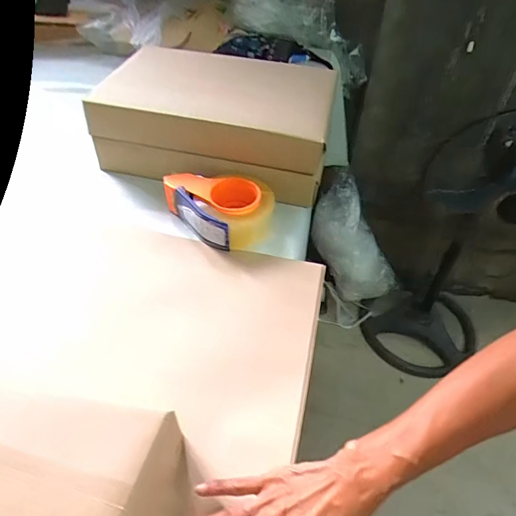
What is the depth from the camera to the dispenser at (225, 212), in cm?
65.5
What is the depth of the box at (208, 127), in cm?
75.5
